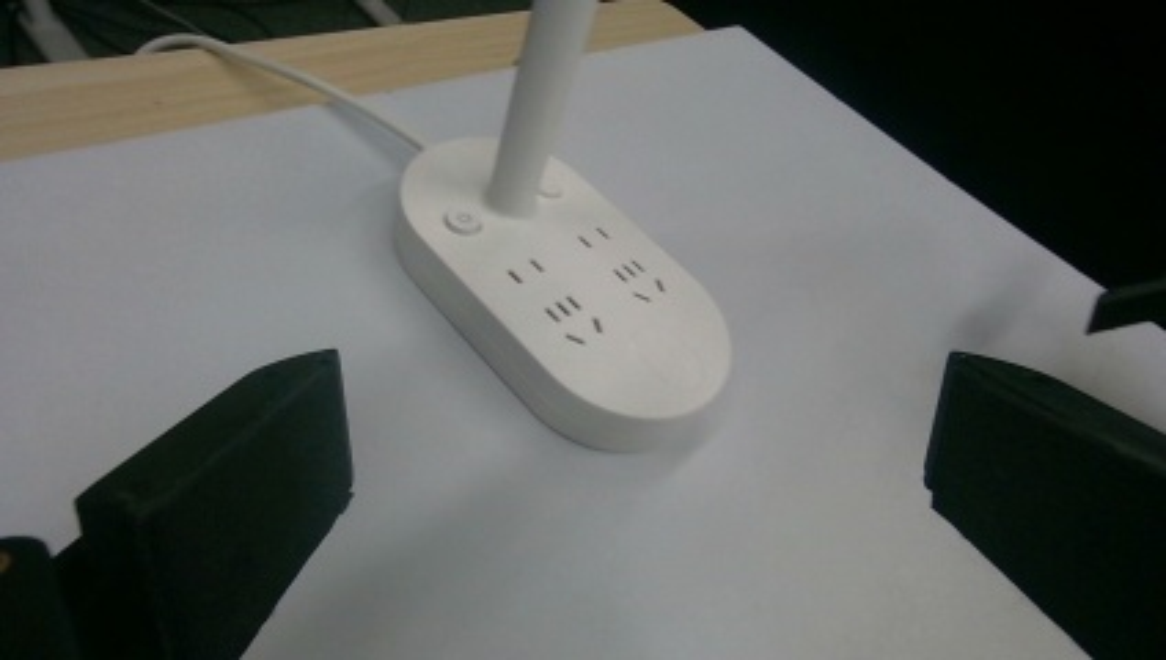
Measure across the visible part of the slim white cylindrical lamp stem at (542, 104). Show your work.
Actual span ≈ 2.0 cm
Edge pixels: (511, 96), (561, 110)
Apparent span = √((561 - 511)² + (110 - 96)²) = 52 px
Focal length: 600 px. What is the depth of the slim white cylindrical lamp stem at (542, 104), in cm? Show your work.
Distance from the camera = focal length · actual span / apparent span = 600 · 2.0 / 52 = 23.1 cm
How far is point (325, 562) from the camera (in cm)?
19.4
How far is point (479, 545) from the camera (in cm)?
21.2
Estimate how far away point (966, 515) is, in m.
0.082
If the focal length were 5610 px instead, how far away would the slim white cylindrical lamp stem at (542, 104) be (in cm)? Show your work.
Distance from the camera = focal length · actual span / apparent span = 5610 · 2.0 / 52 = 215.8 cm
